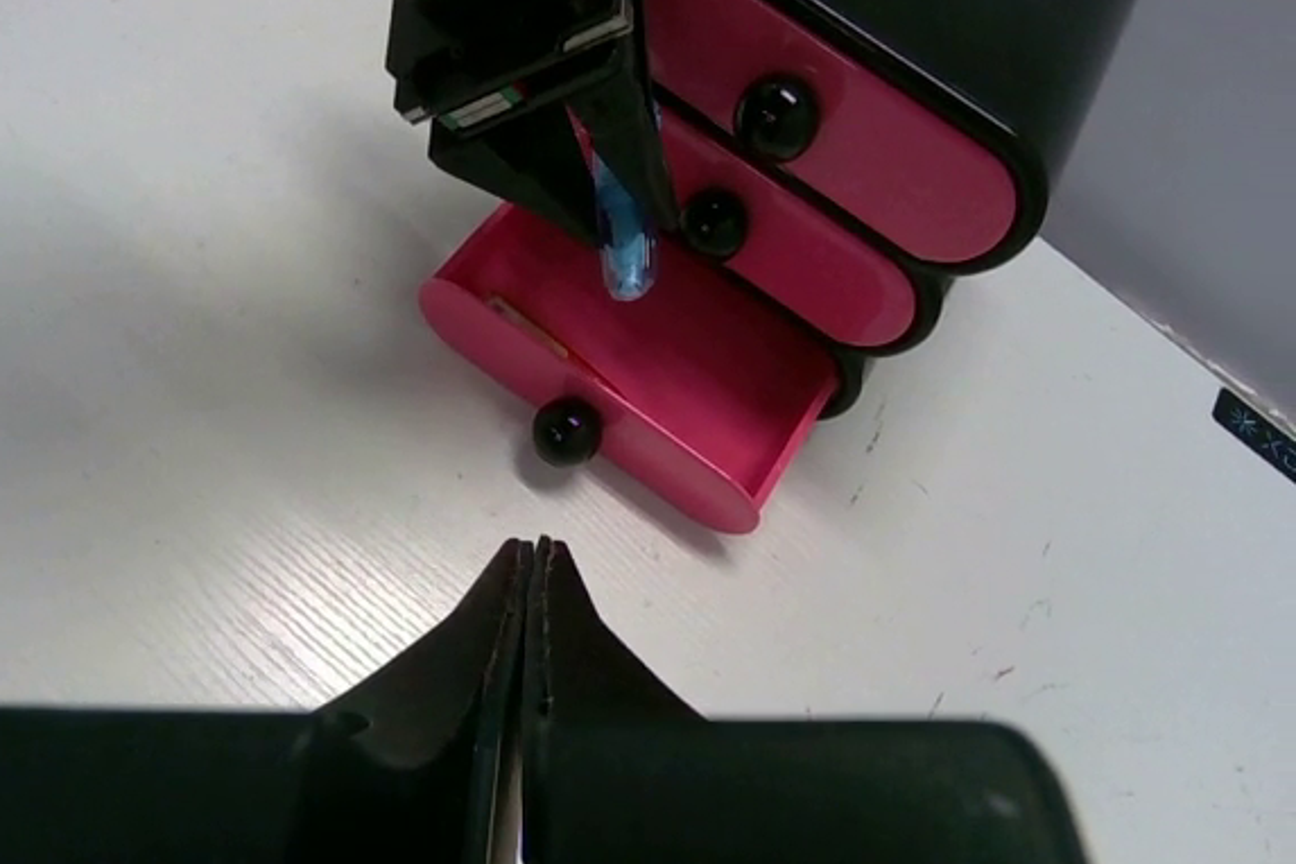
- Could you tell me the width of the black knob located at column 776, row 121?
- 3 cm
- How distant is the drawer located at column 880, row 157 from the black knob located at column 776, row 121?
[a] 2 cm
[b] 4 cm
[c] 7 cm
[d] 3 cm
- b
